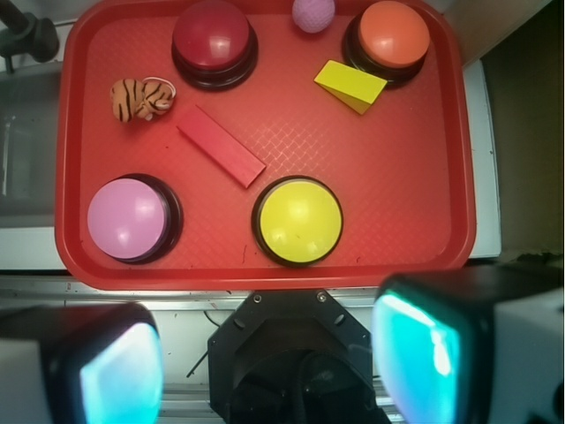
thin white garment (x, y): no thin white garment visible
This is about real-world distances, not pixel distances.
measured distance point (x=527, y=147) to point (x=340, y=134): 184 mm
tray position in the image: (x=424, y=222)
